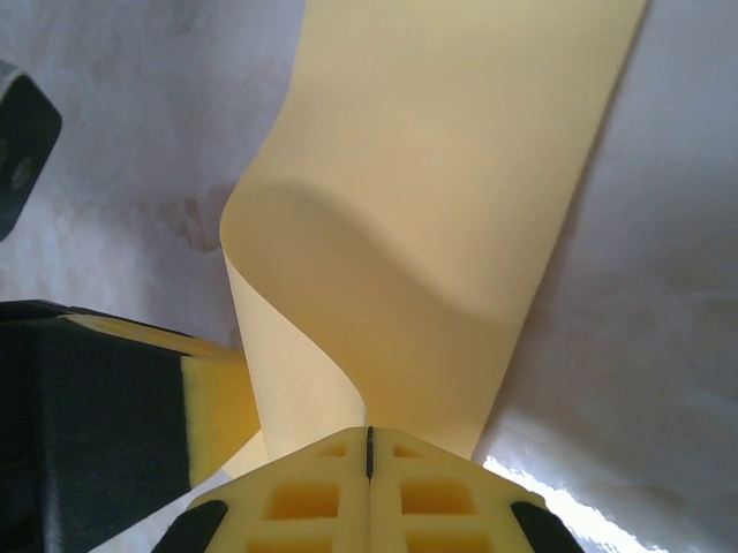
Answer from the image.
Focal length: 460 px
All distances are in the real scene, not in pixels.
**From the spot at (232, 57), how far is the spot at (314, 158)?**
5.7 centimetres

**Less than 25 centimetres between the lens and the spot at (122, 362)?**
yes

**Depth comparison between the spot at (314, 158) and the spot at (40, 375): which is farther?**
the spot at (314, 158)

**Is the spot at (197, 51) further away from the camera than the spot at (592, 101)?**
yes

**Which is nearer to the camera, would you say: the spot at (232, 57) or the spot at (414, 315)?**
the spot at (414, 315)

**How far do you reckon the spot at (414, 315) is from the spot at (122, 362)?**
7.4 centimetres

